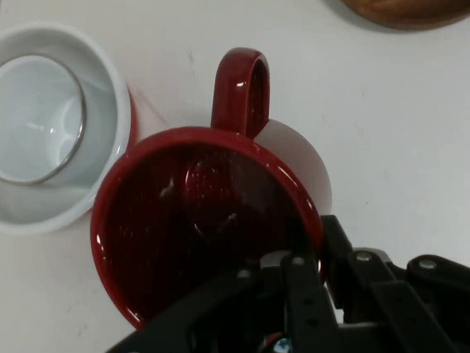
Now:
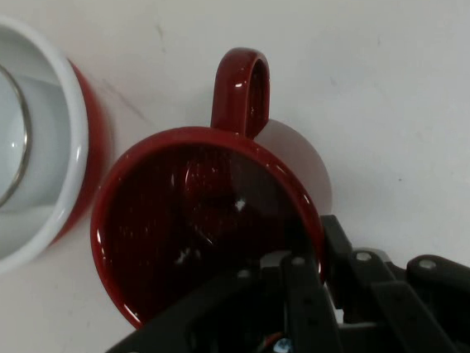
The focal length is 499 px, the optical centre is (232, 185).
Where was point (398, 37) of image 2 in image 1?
[379, 93]
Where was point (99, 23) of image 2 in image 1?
[142, 45]
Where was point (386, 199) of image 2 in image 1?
[354, 216]
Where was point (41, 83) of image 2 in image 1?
[92, 86]
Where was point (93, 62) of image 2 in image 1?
[133, 75]
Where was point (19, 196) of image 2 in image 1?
[63, 175]
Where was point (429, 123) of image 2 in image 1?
[394, 162]
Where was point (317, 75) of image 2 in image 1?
[313, 113]
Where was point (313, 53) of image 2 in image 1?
[312, 95]
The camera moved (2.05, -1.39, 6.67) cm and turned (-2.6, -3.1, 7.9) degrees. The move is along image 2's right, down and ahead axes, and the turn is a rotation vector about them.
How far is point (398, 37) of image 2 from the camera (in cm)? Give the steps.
In image 1: (379, 93)
Lens distortion: small
With the camera's turn undone = (379, 93) rotated by (2.6, 3.1, -7.9) degrees = (394, 46)
Shift in y = 46 − 37 = 9 px, too small to triangulate
Depth ≈ 26.3 cm
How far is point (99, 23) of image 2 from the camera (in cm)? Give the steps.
In image 1: (142, 45)
Lens distortion: small
With the camera's turn undone = (142, 45) rotated by (2.6, 3.1, -7.9) degrees = (149, 34)
Shift in x = 149 − 99 = 50 px
Pixels from centre = 149 − 232 = -83 px
Depth = (focal length × move right − pixels from centre × move ahead) ÷ shift = (499 × 2.05 − (-83) × 6.67) ÷ 50 = (1022.95 − (-553.61)) ÷ 50 = 1576.56 ÷ 50 = 31.5 cm
